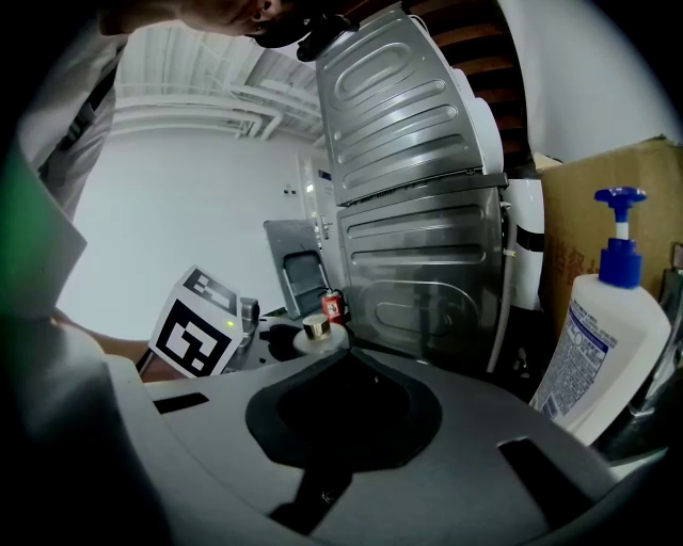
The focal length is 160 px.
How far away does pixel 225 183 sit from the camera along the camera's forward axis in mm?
1309

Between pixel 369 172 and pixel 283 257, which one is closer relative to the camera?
pixel 369 172

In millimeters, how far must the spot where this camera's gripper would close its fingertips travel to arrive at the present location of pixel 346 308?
1002

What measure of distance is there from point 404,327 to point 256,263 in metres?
1.63

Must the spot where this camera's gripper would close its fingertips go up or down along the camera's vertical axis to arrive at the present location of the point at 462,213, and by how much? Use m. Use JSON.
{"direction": "up", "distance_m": 0.187}

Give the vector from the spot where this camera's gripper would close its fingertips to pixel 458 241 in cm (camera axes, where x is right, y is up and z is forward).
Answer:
(27.4, 12.4, 23.5)

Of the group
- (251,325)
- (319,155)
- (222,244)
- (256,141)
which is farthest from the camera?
(319,155)

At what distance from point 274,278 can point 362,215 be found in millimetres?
1550

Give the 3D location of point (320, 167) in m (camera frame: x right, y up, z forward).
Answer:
(-0.404, 1.527, 2.127)

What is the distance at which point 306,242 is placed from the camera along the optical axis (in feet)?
6.11

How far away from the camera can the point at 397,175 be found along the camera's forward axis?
393 millimetres

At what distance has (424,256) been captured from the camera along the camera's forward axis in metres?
0.41

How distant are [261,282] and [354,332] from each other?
137.4 cm

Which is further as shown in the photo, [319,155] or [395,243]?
[319,155]

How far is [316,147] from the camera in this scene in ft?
6.96

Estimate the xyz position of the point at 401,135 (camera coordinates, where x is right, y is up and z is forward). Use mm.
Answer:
(147, 368, 349)

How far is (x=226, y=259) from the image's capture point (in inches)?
53.85

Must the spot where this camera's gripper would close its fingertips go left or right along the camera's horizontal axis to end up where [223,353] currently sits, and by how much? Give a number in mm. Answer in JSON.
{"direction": "left", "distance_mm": 84}

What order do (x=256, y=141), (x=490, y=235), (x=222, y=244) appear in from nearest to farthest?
(x=490, y=235), (x=222, y=244), (x=256, y=141)

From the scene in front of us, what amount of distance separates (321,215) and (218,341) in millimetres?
2214

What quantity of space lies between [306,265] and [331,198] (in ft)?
3.69

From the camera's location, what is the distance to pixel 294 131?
179.3 cm

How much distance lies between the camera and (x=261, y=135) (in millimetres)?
1470

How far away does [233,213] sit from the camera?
1.40 meters

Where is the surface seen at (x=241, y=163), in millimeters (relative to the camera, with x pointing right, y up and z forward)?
(-1185, 1198, 1403)

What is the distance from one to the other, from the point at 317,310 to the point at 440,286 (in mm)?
1643

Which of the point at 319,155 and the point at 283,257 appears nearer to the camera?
the point at 283,257
